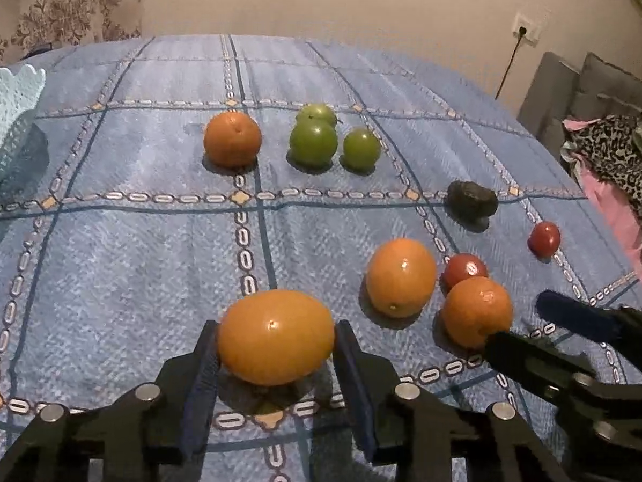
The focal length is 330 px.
Would pulling the small red fruit at 545,240 toward the orange at 277,337 mean dragging it to the right in the image?
A. yes B. no

B.

If a function returns true when its first argument is nearer the camera, does `check(the green tomato at 312,138, the orange at 277,337)` return true?
A. no B. yes

A.

Coming at the small red fruit at 545,240 from the side opposite the orange at 277,337: is that the left or right in the camera image?
A. left B. right

B.

Moving straight from the camera at a steady speed, which of the small red fruit at 545,240 or the orange at 277,337 would be reached sooner?
A. the orange B. the small red fruit

A.

